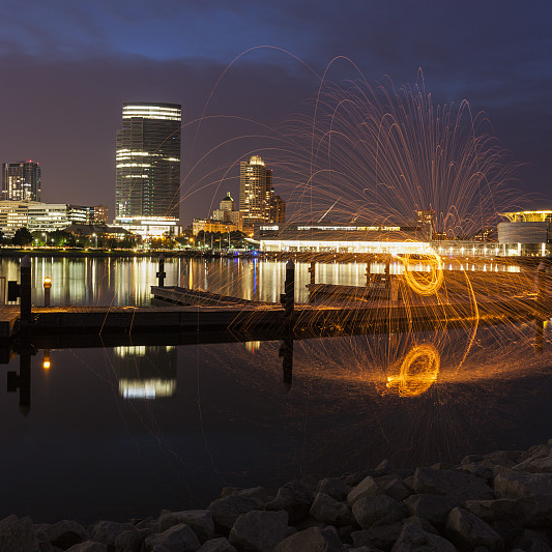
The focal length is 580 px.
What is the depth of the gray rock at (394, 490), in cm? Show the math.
Endpoints: (381, 480), (408, 497)
Actual size ≈ 32.3 cm
Size in the image = √((408 - 381)² + (497 - 480)²) = 32 px
Distance from the camera = focal length · actual size / size in the image = 580 · 32.3 / 32 = 585.4 cm
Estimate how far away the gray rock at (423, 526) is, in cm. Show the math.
Endpoints: (403, 523), (438, 531)
Actual size ≈ 31.7 cm
Size in the image = √((438 - 403)² + (531 - 523)²) = 36 px
Distance from the camera = focal length · actual size / size in the image = 580 · 31.7 / 36 = 510.7 cm
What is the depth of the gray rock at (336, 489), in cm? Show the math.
Endpoints: (320, 480), (348, 493)
Actual size ≈ 32.7 cm
Size in the image = √((348 - 320)² + (493 - 480)²) = 31 px
Distance from the camera = focal length · actual size / size in the image = 580 · 32.7 / 31 = 611.8 cm
